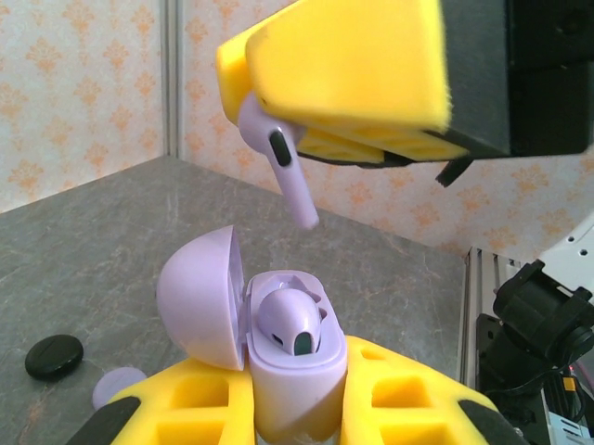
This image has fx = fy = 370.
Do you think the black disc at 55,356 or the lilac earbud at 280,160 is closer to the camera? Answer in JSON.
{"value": "lilac earbud"}
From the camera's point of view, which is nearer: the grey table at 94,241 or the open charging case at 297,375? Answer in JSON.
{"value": "open charging case"}
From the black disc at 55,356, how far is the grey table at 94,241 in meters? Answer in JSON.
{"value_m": 0.232}
